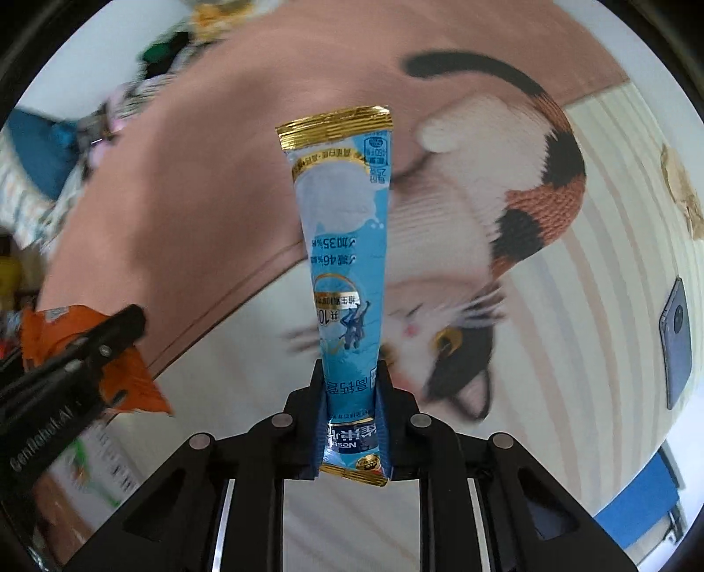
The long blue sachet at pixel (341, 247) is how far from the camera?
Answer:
0.079 m
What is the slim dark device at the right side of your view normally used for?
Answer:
Making calls and using apps
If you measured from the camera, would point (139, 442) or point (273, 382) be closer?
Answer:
point (273, 382)
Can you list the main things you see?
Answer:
I see a blue sachet with gold ends between my gripper jaws, a phone, an orange packet and a cloth with a cat picture on it.
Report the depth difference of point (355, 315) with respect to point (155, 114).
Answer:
-0.061 m
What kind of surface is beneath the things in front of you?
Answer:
A pink and striped cat-print cloth
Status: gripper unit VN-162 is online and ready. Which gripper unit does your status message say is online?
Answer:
The status message says gripper unit VN-162 is online.
